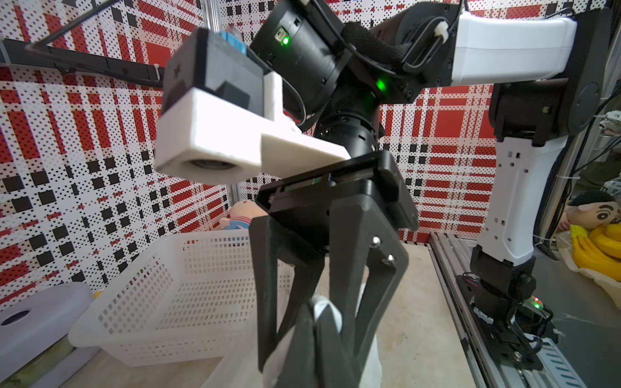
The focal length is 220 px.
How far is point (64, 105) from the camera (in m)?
0.396
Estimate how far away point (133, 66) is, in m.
0.459
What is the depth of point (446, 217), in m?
0.710
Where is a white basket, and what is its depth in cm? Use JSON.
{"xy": [175, 292], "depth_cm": 49.3}
